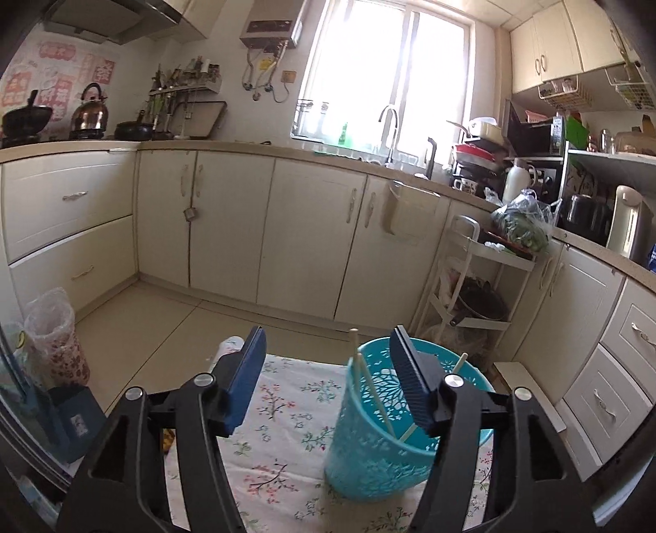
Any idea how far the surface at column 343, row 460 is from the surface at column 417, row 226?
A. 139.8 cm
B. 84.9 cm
B
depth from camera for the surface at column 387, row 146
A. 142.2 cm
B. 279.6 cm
A
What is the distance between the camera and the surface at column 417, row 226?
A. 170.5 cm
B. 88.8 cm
B
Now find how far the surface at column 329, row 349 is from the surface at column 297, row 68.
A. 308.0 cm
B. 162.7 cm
B
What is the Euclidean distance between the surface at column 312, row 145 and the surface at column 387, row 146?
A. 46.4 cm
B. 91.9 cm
A
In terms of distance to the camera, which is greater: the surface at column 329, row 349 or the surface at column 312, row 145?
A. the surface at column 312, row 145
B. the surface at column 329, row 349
A
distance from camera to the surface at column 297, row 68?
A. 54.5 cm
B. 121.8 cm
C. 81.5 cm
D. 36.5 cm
B
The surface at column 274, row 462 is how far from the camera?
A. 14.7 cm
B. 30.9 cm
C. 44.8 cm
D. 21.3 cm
D
